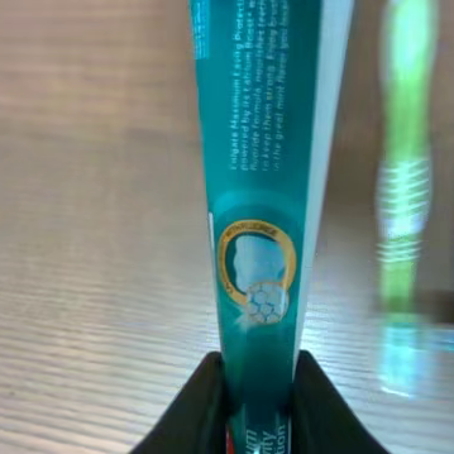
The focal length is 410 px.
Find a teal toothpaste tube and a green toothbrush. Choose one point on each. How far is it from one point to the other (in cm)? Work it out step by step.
Teal toothpaste tube: at (269, 42), depth ~ 5.8 cm
Green toothbrush: at (407, 36), depth ~ 19.8 cm
Offset across the image ~ 10.0 cm
Depth offset = 19.8 - 5.8 = 14.0 cm
Total distance = sqrt(offset across the image**2 + depth offset**2) = sqrt(10.0**2 + 14.0**2) = 17.2 cm
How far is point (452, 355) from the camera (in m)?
0.203
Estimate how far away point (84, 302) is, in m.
0.229
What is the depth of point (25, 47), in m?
0.226
